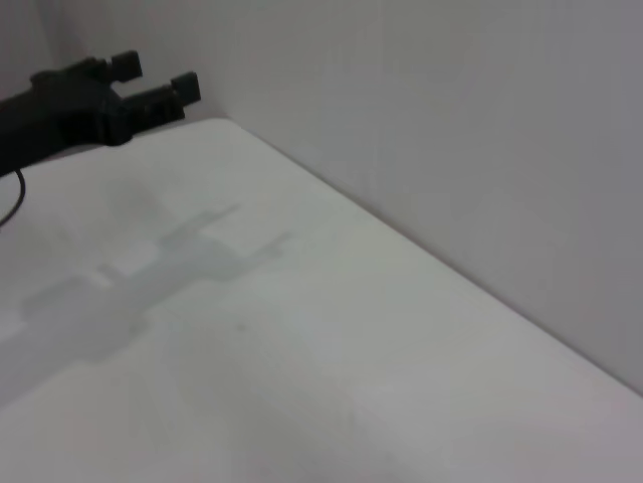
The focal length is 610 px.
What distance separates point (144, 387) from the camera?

39.4 cm

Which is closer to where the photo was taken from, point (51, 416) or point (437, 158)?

point (51, 416)

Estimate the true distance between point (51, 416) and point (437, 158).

31.5 cm

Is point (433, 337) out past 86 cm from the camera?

no

